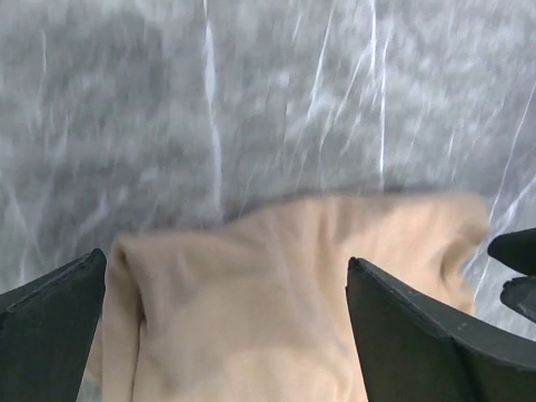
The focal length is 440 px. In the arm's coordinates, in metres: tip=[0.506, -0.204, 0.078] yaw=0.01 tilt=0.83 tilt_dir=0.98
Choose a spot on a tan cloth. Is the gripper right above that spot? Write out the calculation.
Tan cloth: pixel (225, 363)
Going straight down, the gripper lands at: (162, 226)
Error right in the image ≈ 0.014 m
Error up in the image ≈ -0.056 m
Image right, in the arm's axes = (cos(yaw), sin(yaw)) = (cos(0.01), sin(0.01)) = (1.000, 0.010)
Image up, in the arm's axes = (-sin(yaw), cos(yaw)) = (-0.010, 1.000)
Move = error right × image right + error up × image up = 0.014 × (1.000, 0.010) + (-0.056) × (-0.010, 1.000) = (0.015, -0.056) m
Goal = tip + move = (0.506, -0.204) + (0.015, -0.056) = (0.521, -0.260) m
Distance to move = √(0.015² + (-0.056)²) = 0.058 m
Lined up (within 0.02 m)? 0.058 ≥ 0.02, so no
